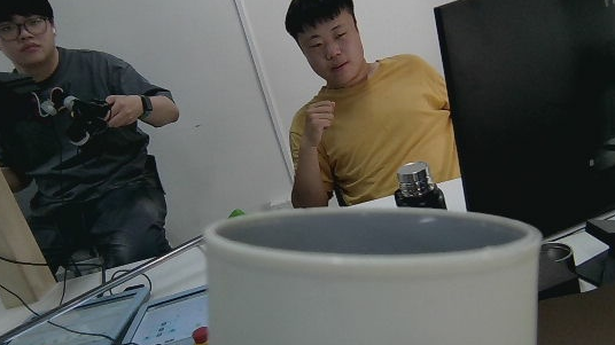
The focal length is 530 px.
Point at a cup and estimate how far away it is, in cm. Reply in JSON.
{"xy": [368, 327], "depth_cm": 10.0}
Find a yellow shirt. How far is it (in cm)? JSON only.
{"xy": [391, 123], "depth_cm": 147.0}
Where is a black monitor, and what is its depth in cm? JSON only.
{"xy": [554, 54], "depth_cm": 61.0}
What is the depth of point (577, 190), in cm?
67.0
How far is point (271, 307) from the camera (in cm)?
10.5
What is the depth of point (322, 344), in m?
0.101
